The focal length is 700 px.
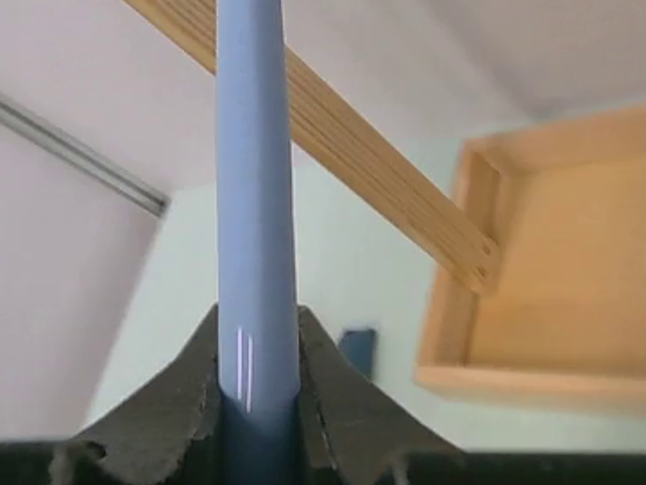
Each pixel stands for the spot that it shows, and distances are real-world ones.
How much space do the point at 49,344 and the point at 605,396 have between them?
0.794 m

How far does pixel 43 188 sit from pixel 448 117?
0.605 m

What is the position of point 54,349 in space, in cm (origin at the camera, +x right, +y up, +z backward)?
(-40.1, -16.0, -101.9)

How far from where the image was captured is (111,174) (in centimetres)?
105.9

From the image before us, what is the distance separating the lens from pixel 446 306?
0.613 metres

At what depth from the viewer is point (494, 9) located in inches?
22.79

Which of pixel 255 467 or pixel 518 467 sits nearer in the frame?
pixel 518 467

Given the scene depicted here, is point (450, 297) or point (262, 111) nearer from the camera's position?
point (262, 111)

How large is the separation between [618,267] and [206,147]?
55.6 cm

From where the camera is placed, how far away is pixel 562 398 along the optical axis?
0.522 m

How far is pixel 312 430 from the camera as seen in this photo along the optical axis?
0.271 ft

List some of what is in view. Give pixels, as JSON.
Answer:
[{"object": "hanger", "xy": [244, 117]}]

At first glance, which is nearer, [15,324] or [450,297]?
[450,297]

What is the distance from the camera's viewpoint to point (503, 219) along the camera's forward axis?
2.193 ft

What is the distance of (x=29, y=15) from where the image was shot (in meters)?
0.741

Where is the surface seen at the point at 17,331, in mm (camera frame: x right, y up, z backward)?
(-441, -129, -980)

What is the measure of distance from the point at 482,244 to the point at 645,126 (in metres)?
0.161

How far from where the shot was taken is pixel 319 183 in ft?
2.882
